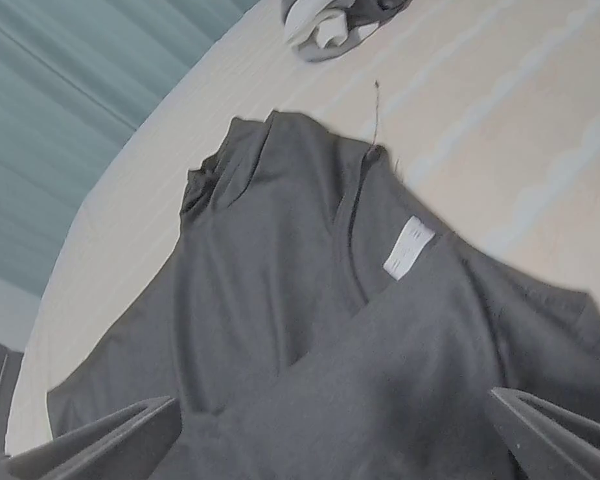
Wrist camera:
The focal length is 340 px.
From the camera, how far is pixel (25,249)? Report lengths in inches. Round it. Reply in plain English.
The range from the camera to pixel (25,249) is 74in.

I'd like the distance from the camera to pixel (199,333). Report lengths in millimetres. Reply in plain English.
From where the picture was taken, pixel (199,333) is about 281mm away.

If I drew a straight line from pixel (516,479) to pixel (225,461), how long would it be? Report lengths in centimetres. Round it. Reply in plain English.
Going straight from pixel (516,479) to pixel (225,461) covers 18cm.

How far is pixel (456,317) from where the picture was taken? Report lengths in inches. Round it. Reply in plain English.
Pixel (456,317) has a depth from the camera of 6in.

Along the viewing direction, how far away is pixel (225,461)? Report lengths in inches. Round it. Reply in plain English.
Along the camera's viewing axis, pixel (225,461) is 8in out.

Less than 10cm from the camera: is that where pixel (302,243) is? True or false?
False.

